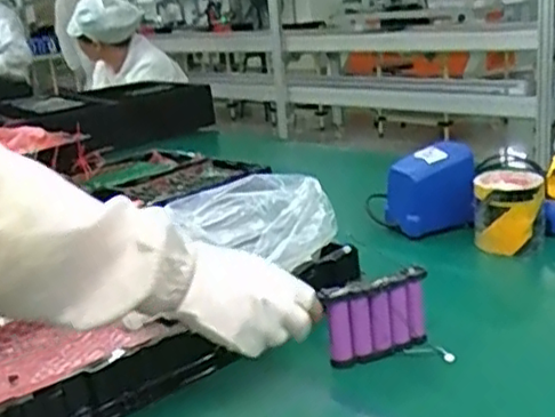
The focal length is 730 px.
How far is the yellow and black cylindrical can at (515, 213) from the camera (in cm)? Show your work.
Opposite edges: (508, 169), (508, 256)
Physical size ~ 11.9 cm
Size in pixels = 256 - 169 = 87 px
Depth = focal length * physical size / size in pixels = 730 * 11.9 / 87 = 99.9 cm
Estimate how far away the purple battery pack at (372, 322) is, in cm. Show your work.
Opposite edges: (321, 301), (426, 272)
Physical size ~ 11.0 cm
Size in pixels = sqrt((426 - 321)**2 + (301 - 272)**2) = 109 px
Depth = focal length * physical size / size in pixels = 730 * 11.0 / 109 = 73.7 cm
